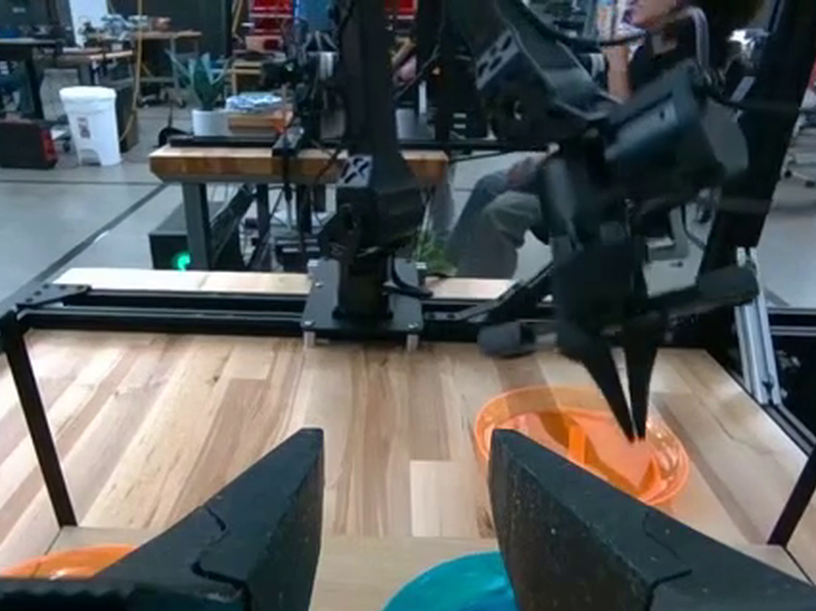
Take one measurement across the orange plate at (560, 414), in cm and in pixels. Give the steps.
True size ≈ 16.8 cm
Edge pixels: (477, 419), (687, 461)
Size in the image = √((687 - 477)² + (461 - 419)²) = 214 px
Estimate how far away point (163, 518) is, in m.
0.424
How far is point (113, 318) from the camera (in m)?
0.673
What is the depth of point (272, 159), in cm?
155.2
